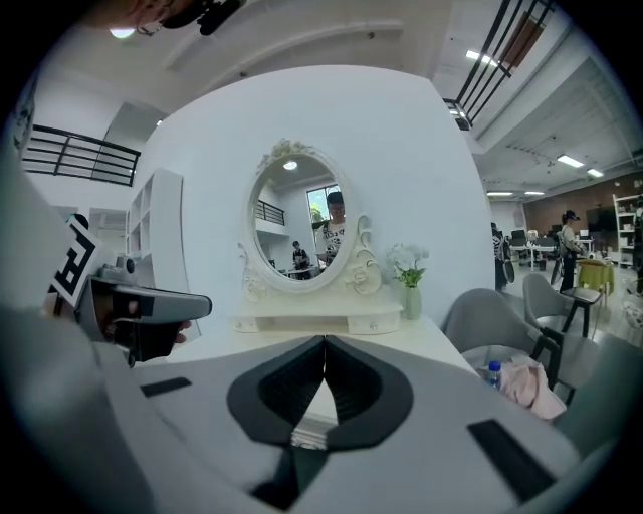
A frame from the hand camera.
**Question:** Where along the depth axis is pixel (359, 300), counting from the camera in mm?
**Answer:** Maybe 573 millimetres.

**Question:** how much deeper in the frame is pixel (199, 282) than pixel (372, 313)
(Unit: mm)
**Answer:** I'd say 354 millimetres.

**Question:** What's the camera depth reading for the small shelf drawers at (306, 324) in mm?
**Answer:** I'd say 577 millimetres.

